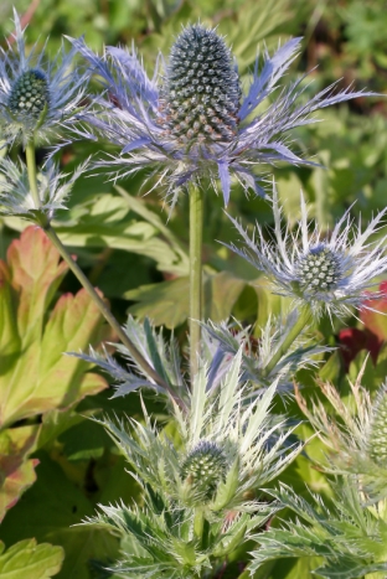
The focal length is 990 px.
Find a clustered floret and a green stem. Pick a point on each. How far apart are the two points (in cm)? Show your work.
Clustered floret: at (200, 89), depth ≈ 29.5 cm
Green stem: at (86, 280), depth ≈ 28.6 cm
Offset across the image ≈ 6.6 cm
Depth offset = 29.5 - 28.6 = 0.9 cm
Distance = sqrt(offset across the image^2 + depth offset^2) = sqrt(6.6^2 + 0.9^2) = 6.7 cm
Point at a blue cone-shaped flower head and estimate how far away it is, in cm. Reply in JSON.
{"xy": [199, 112], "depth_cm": 29.5}
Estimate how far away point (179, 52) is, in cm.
29.5
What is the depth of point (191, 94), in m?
0.298
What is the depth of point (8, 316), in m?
0.351
